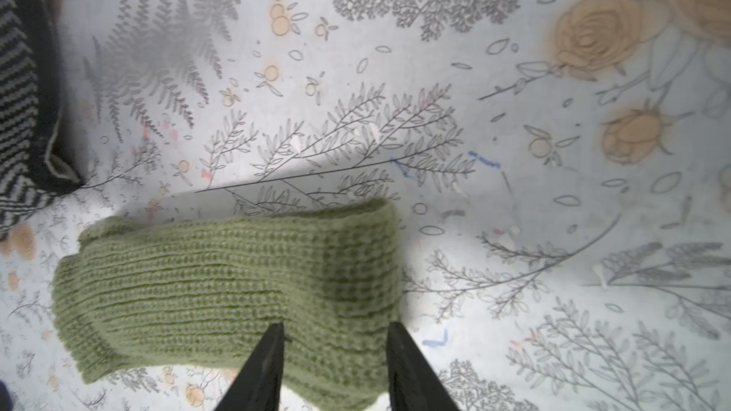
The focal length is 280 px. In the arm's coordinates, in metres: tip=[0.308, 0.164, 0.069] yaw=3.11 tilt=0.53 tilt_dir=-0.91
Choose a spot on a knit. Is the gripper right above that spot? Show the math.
Knit: pixel (177, 292)
Going straight down, the gripper lands at: (363, 294)
Offset right in the picture: about -0.117 m
Offset up in the picture: about -0.019 m
Picture right, in the arm's axes = (cos(yaw), sin(yaw)) = (cos(3.11), sin(3.11)) = (-1.000, 0.032)
Picture up, in the arm's axes = (-sin(yaw), cos(yaw)) = (-0.032, -1.000)
Move = offset right * picture right + offset up * picture up = -0.117 * (-1.000, 0.032) + (-0.019) * (-0.032, -1.000) = (0.118, 0.015) m
Target = tip + move = (0.308, 0.164) + (0.118, 0.015) = (0.426, 0.179) m
Length of the move = sqrt(0.118^2 + 0.015^2) = 0.119 m
Lined up (within 0.02 m)? 0.119 >= 0.02, so no
